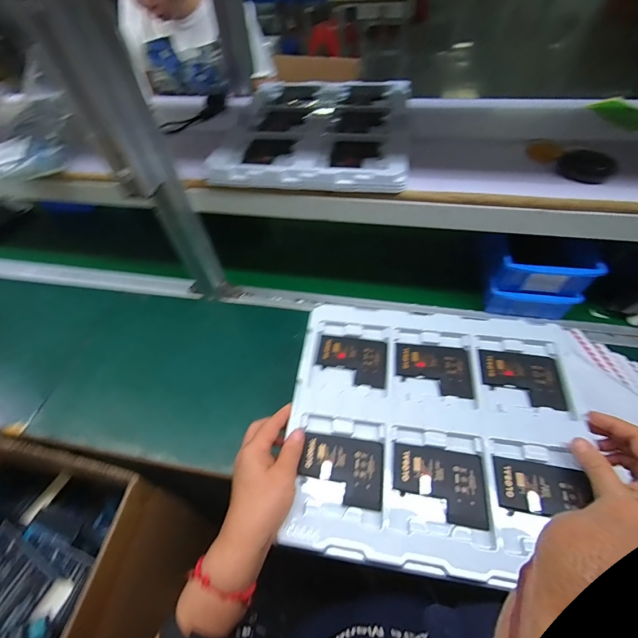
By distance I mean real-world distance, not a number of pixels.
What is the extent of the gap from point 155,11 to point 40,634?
4.539ft

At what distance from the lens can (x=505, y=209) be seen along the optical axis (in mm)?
459

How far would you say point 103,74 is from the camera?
34.9 cm

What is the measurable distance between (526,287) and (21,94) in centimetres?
101.1

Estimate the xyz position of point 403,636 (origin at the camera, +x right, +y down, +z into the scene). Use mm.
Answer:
(58, 220, 237)

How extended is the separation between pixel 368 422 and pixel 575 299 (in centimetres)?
42.6

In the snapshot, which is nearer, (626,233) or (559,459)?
(559,459)

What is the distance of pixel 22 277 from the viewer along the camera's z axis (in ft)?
2.321

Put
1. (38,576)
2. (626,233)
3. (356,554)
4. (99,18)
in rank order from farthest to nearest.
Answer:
(38,576)
(626,233)
(99,18)
(356,554)

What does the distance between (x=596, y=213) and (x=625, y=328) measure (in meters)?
0.265

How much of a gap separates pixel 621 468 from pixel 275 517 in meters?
0.372

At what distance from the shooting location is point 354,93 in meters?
0.613

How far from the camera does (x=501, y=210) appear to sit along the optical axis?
462 mm

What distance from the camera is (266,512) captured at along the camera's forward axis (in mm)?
299

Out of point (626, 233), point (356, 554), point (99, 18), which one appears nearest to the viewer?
point (356, 554)

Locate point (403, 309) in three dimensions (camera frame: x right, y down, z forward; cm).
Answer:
(16.0, -1.8, 64.4)

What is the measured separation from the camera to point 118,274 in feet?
2.328

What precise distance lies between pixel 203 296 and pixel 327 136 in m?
0.370

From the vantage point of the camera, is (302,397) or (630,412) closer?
(302,397)

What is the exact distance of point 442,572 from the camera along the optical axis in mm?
300

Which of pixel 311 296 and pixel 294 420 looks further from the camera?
pixel 311 296

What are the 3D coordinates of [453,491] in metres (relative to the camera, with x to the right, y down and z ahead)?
(0.135, 0.173, 0.342)

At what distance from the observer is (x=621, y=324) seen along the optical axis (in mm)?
595
